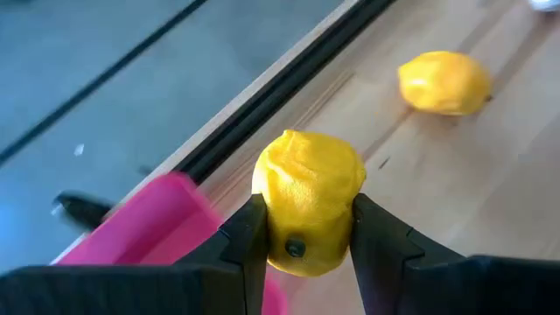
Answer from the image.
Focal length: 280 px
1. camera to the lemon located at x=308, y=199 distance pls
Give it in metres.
0.090 metres
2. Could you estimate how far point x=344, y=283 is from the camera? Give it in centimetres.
21.2 centimetres
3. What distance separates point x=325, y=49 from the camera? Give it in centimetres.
27.6 centimetres
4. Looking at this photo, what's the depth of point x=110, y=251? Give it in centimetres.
20.1 centimetres
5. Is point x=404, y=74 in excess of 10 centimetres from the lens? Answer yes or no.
yes
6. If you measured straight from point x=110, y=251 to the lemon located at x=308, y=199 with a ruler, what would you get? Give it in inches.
7.1 inches
